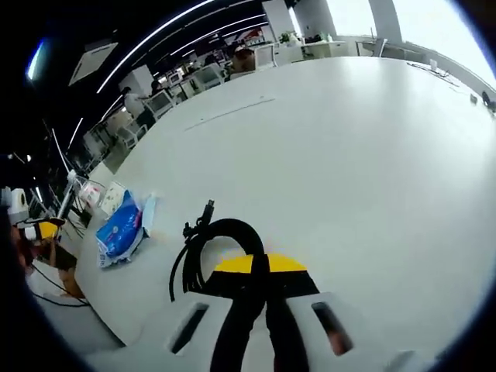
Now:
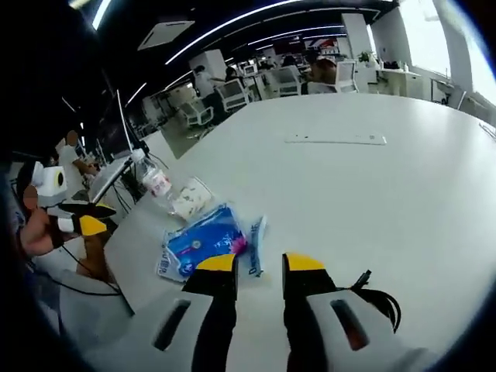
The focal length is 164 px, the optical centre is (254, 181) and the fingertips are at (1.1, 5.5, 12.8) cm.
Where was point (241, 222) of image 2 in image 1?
[141, 200]
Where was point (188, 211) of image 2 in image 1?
[112, 209]
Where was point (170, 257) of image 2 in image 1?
[101, 246]
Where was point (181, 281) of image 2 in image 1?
[110, 264]
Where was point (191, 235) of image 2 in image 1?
[111, 223]
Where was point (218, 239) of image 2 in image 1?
[127, 220]
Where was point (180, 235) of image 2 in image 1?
[104, 225]
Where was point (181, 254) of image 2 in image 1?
[108, 241]
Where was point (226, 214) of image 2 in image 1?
[127, 197]
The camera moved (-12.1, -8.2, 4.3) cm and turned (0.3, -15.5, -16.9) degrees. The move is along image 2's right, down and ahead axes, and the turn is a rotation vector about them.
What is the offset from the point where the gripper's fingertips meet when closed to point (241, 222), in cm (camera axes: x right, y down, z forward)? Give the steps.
Match in image 1: (141, 200)
Lens distortion: noticeable, but triangulation still works here
Without the rotation = (141, 200) rotated by (-0.3, 15.5, 16.9) degrees = (196, 175)
Parallax in y = 175 - 222 = -47 px
Pixels from centre = 175 - 181 = -6 px
Depth = (focal length * move down - pixels from centre * move ahead) / parallax = (164 * (-8.2) - (-6) * 4.3) / (-47) = (-1344.8 - (-25.8)) / (-47) = -1319 / (-47) = 28.1 cm
Right of the camera = (x - centre x) * depth / focal length = (241 - 254) * 28.1 / 164 = -2.2 cm
Down from the camera = (y - centre y) * depth / focal length = (222 - 181) * 28.1 / 164 = 7.0 cm
Offset = (right, down, depth) - fingertips = (-2.2, 7.0, 28.1) - (1.1, 5.5, 12.8) = (-3.3, 1.5, 15.3) cm
Between the fingers? no
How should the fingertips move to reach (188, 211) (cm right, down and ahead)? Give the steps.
Match in image 1: (112, 209)
Lens distortion: too large to triangulate
Depth by eye ≈ 30.9 cm
Right of the camera ≈ -13.4 cm
Down from the camera ≈ 6.1 cm
Offset = (right, down, depth) - fingertips = (-13.4, 6.1, 30.9) - (1.1, 5.5, 12.8) = (-14.5, 0.6, 18.1) cm
Between the fingers? no
